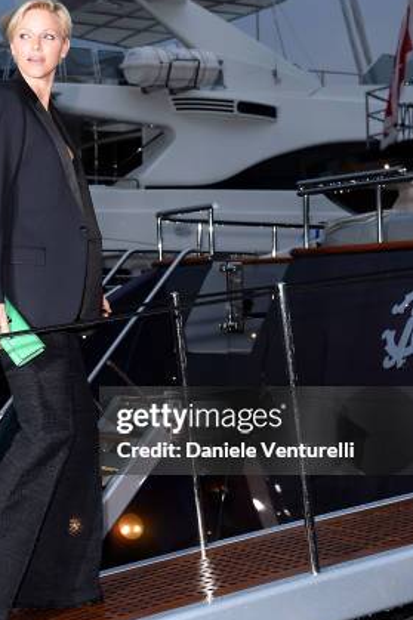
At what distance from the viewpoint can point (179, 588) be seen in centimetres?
331

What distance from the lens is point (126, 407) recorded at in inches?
291

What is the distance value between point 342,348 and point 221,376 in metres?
1.43

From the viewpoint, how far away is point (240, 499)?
613 centimetres

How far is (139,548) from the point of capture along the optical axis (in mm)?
6534

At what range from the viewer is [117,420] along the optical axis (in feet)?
23.6

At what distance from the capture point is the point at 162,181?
1673 centimetres

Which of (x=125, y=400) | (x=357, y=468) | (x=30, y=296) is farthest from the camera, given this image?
(x=125, y=400)

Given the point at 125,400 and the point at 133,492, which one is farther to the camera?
the point at 125,400

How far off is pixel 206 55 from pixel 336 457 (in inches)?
463

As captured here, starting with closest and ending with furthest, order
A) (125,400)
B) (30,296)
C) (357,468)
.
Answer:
1. (30,296)
2. (357,468)
3. (125,400)

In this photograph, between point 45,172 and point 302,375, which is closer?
point 45,172

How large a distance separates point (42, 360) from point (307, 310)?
134 inches

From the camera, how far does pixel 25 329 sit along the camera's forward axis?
9.64 feet

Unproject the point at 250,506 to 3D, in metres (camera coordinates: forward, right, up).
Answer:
(6.07, 0.22, -0.98)

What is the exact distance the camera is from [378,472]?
18.0ft

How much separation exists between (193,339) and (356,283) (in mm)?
1747

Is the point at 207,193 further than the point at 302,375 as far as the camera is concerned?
Yes

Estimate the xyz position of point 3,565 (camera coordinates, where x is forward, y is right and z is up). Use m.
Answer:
(2.91, -0.49, -0.62)

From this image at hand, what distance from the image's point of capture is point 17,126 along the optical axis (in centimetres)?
296

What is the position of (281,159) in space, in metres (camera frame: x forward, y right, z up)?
(17.74, 1.11, 2.21)

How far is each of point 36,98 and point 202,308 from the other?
4.54 m

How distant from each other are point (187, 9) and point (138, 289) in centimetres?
1002
